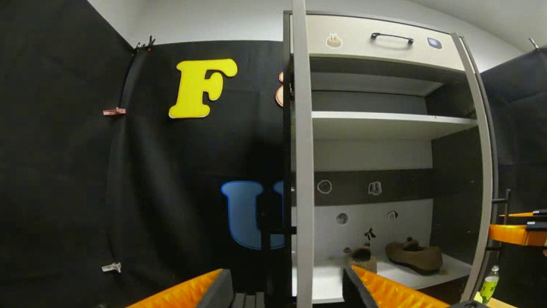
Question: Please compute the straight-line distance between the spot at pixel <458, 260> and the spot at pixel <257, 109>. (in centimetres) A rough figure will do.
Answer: It comes to 96cm.

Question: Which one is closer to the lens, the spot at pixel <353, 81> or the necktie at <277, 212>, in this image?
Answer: I'd need a view that shows the necktie, and this one doesn't.

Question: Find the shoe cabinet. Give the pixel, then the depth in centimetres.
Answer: <384, 42>, 49cm

